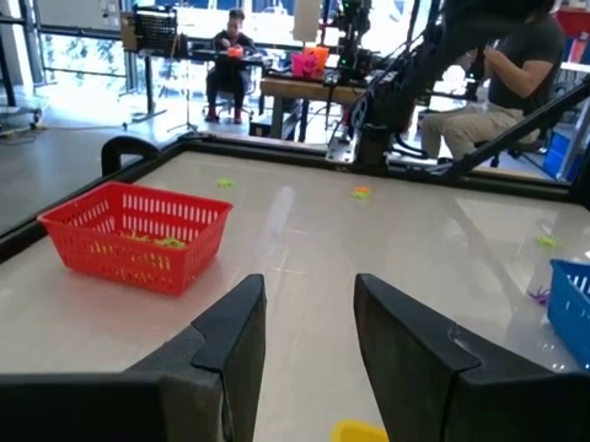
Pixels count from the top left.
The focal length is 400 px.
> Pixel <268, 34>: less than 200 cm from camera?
No
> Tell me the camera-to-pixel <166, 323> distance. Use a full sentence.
Pixel <166, 323> appears at a camera distance of 32.0 cm.
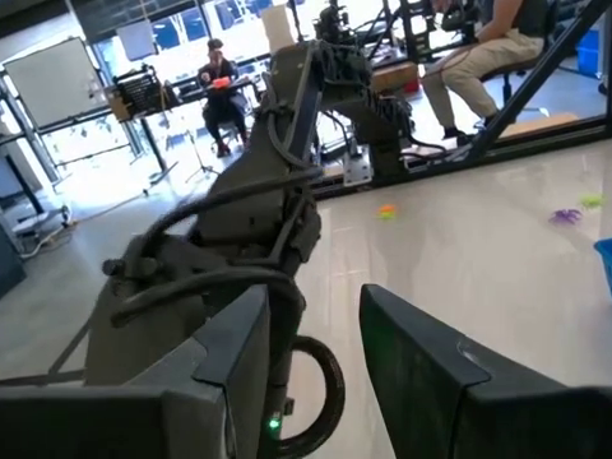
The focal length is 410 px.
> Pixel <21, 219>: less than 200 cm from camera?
No
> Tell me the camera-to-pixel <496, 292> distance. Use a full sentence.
Pixel <496, 292> appears at a camera distance of 43.9 cm.
